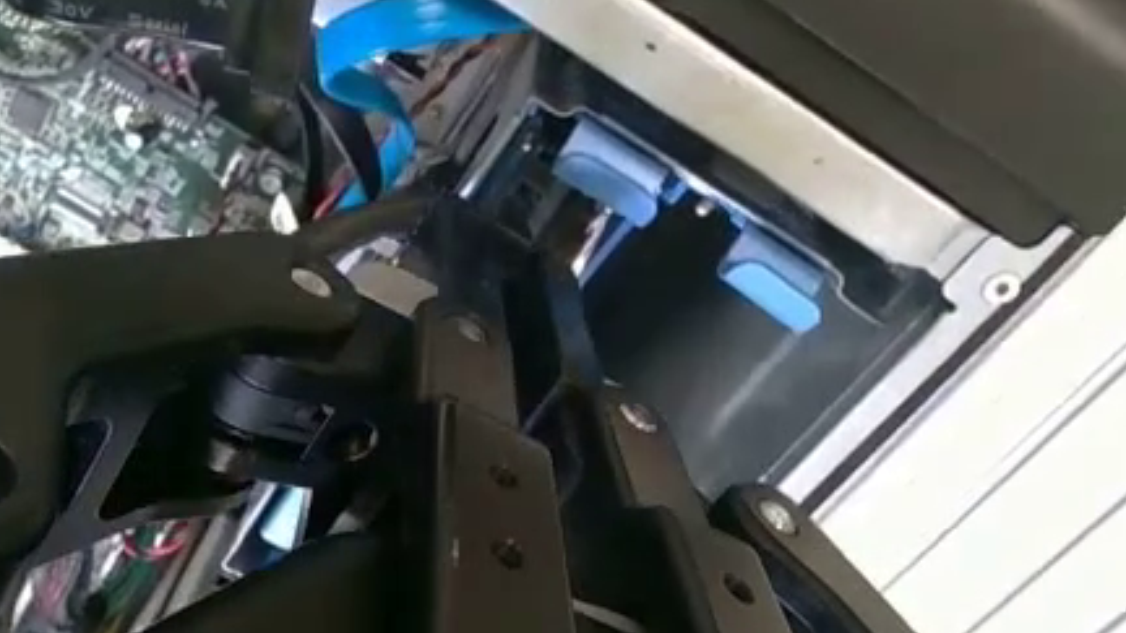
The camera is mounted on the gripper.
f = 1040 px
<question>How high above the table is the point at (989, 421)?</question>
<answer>0.000 metres.</answer>
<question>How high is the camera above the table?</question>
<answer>0.303 metres.</answer>
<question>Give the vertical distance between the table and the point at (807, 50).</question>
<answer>0.164 metres.</answer>
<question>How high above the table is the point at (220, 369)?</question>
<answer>0.215 metres.</answer>
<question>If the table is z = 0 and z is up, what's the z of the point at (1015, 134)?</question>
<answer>0.165 metres.</answer>
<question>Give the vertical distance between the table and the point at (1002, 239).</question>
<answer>0.164 metres.</answer>
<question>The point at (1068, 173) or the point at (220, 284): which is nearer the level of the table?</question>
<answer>The point at (1068, 173).</answer>
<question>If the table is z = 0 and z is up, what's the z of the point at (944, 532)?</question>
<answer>0.000 metres.</answer>
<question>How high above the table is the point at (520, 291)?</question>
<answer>0.162 metres.</answer>
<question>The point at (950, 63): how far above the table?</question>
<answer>0.165 metres.</answer>
